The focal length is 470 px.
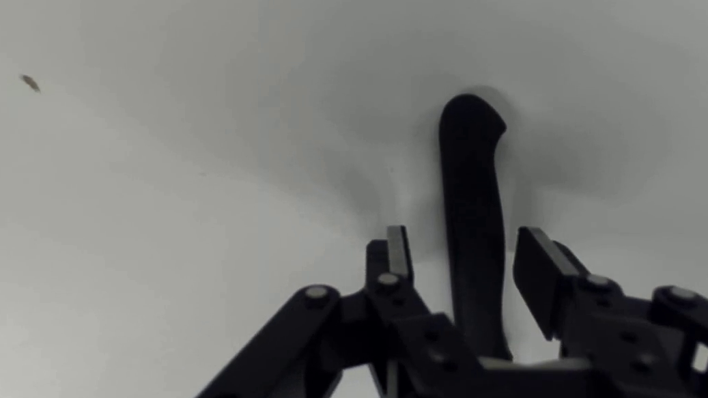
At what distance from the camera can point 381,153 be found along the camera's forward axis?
6.78 inches

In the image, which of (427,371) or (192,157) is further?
(192,157)

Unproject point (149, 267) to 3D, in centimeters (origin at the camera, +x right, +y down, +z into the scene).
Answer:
(-7.6, 2.5, 17.6)

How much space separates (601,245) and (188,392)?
0.167m

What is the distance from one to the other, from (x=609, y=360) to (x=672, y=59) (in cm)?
13.7

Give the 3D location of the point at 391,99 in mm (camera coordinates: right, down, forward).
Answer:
(14, -37, 171)

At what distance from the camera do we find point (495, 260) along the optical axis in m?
0.169

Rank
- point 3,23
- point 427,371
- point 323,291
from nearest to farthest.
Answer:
1. point 427,371
2. point 323,291
3. point 3,23

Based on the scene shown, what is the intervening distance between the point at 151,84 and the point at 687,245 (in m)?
0.209

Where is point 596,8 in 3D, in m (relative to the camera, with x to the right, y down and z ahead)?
(0.089, -0.070, 0.169)

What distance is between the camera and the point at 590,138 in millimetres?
172

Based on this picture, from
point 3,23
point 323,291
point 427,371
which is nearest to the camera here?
point 427,371

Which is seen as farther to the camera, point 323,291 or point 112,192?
point 112,192

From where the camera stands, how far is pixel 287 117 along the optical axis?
0.562 feet

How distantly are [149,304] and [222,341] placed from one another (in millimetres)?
30

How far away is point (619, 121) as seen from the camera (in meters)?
0.172

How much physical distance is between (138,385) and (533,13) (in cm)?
20.2

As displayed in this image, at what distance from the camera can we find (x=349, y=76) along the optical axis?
170 millimetres

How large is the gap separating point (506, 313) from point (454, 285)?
25mm

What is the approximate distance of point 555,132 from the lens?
0.564 feet

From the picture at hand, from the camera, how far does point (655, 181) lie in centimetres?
17.3

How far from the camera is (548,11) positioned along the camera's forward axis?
0.169m
